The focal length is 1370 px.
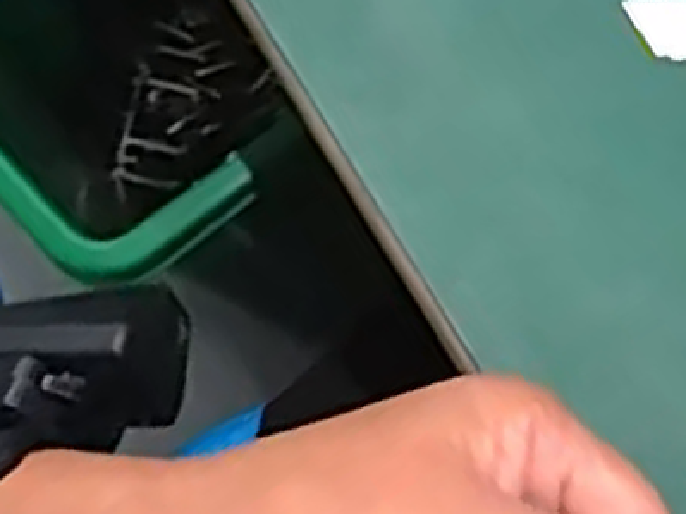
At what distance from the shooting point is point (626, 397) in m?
0.363

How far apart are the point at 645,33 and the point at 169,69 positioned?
559 mm

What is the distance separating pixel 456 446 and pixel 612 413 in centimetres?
8.2

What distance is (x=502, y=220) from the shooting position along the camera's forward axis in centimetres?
37.8

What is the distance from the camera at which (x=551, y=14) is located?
384mm

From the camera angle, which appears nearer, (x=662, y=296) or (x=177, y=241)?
(x=662, y=296)

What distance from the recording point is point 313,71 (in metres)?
0.387

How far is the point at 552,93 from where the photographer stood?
0.382 meters

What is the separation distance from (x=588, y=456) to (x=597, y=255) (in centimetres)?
8.3

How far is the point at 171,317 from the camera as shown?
1.215 feet

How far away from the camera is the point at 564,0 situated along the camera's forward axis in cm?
38.4

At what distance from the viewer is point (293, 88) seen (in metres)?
0.390

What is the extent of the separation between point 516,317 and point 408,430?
3.27 inches

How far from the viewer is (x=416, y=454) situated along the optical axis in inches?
11.50

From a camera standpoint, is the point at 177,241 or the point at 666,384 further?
the point at 177,241

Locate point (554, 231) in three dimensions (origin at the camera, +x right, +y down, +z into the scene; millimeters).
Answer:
(58, -7, 376)

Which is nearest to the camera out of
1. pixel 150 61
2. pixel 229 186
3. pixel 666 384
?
pixel 666 384

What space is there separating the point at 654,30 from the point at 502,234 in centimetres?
7.2

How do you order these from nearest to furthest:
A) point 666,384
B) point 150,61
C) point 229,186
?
point 666,384
point 229,186
point 150,61

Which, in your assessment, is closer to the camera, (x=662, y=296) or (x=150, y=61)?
(x=662, y=296)

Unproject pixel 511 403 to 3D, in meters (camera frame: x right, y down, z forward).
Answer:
(0.037, 0.033, 0.306)

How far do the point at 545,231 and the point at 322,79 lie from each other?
75 mm

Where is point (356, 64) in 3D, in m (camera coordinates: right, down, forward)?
(0.004, -0.054, 0.386)
